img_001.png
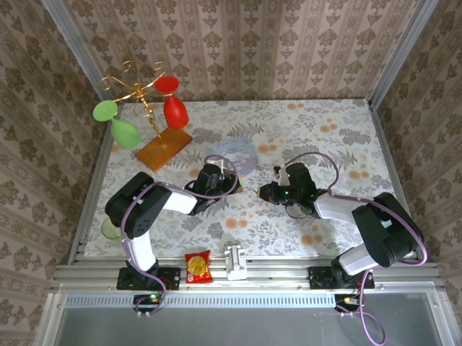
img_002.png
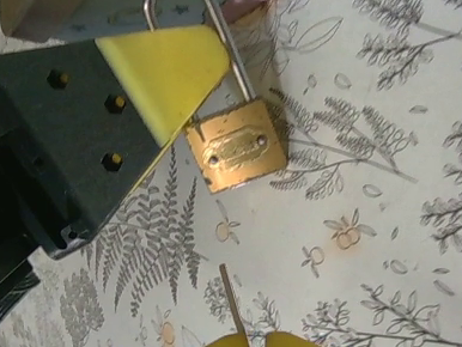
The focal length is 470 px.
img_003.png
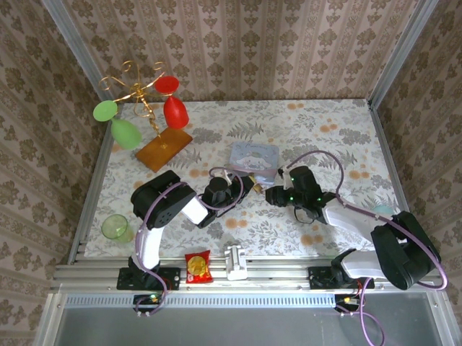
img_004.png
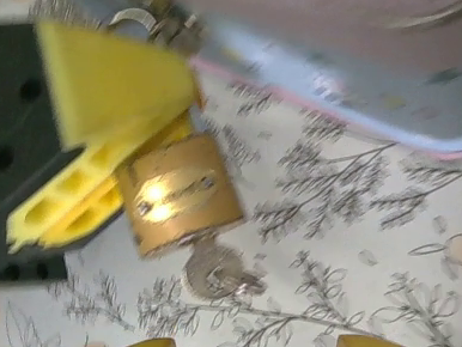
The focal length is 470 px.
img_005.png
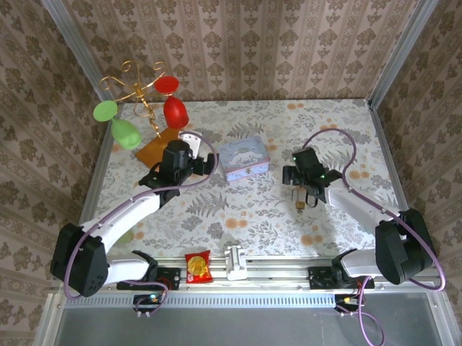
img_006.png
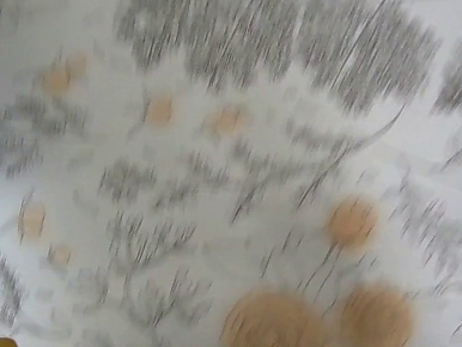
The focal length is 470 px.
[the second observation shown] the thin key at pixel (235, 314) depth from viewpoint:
19 cm
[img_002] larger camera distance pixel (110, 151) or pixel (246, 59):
Pixel (246, 59)
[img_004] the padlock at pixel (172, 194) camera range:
12 cm
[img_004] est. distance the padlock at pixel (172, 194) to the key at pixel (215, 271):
6 cm
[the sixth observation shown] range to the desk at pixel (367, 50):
21 cm
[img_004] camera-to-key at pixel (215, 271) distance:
17 cm
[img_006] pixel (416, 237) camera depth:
19 cm
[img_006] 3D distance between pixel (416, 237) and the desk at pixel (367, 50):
8 cm
